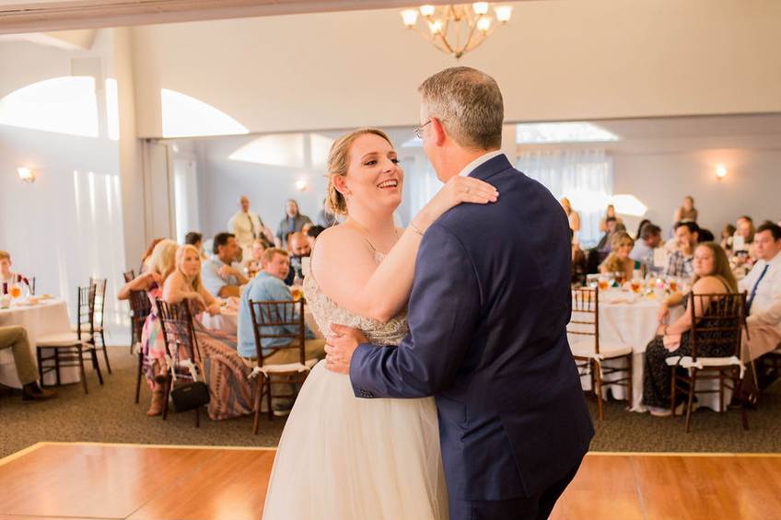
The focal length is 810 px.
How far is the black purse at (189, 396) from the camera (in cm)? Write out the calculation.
Edge pixels: (170, 396), (209, 396)
Real size ≈ 27.6 cm
Size in the image = 209 - 170 = 39 px
Distance from the camera = focal length × real size / size in the image = 810 × 27.6 / 39 = 573.2 cm
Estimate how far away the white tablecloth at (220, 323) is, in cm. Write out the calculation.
Edge pixels: (198, 320), (237, 322)
Real size ≈ 30.3 cm
Size in the image = √((237 - 198)² + (322 - 320)²) = 39 px
Distance from the camera = focal length × real size / size in the image = 810 × 30.3 / 39 = 629.3 cm
